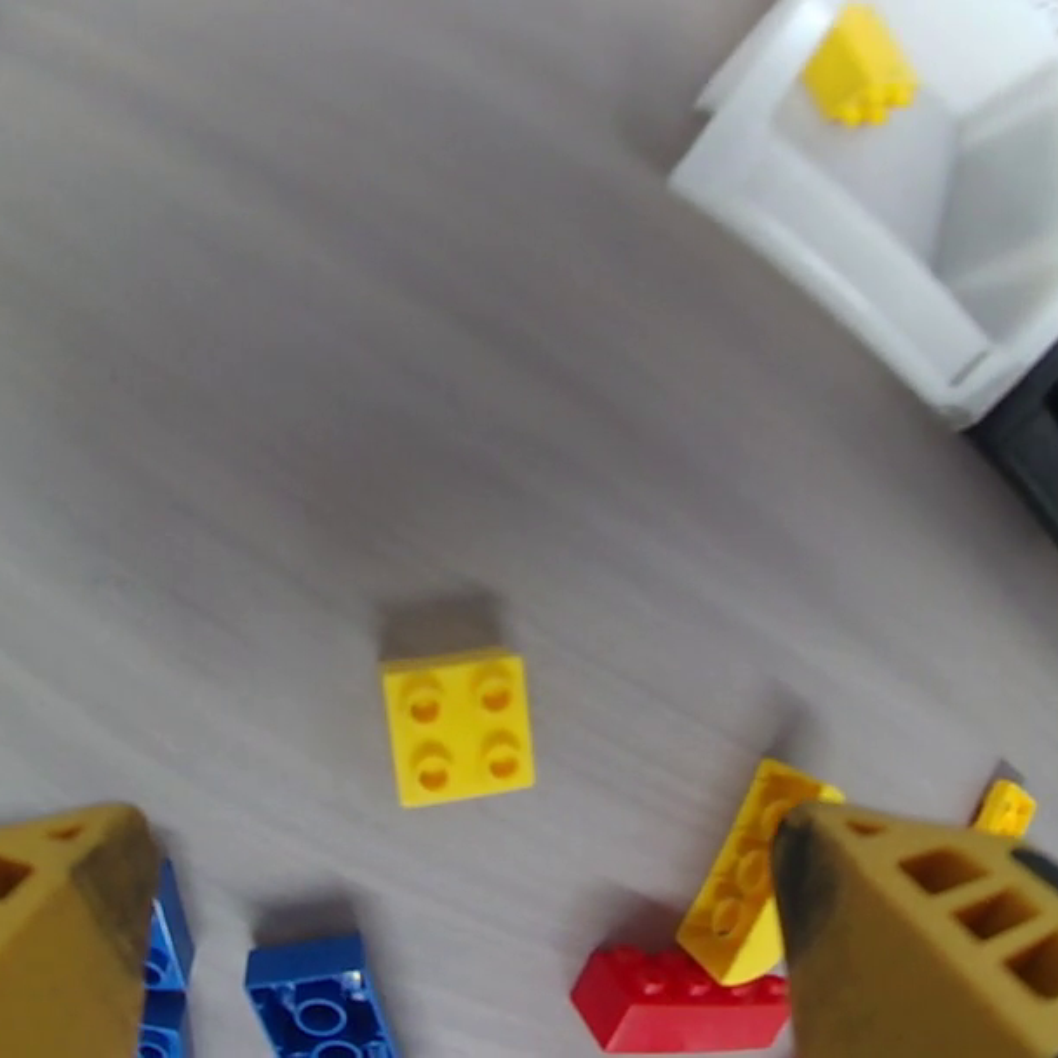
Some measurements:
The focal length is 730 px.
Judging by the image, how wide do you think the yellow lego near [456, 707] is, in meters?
Approx. 0.032 meters
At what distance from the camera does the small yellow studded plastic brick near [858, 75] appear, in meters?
Approx. 0.181 meters
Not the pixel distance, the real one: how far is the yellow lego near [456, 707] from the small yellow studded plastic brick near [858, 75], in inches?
Approx. 9.3 inches
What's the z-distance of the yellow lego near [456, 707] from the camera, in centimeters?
Approx. 15.8 centimeters
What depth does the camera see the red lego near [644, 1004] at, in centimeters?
Approx. 15.1 centimeters
